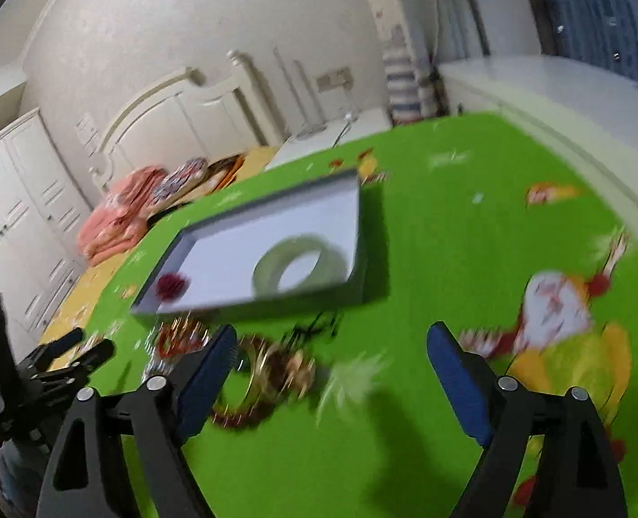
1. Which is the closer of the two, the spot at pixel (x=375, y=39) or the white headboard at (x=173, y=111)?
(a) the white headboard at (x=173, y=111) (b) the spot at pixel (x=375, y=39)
b
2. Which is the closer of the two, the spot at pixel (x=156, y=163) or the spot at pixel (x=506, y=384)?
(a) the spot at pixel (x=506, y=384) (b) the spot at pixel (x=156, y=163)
a
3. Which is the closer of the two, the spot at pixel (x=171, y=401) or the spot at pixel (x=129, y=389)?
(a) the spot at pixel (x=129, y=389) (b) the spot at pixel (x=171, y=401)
b
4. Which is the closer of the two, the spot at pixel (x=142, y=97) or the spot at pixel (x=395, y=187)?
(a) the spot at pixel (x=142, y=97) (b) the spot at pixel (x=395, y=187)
b
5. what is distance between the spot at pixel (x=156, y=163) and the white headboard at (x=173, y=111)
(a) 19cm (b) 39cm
b
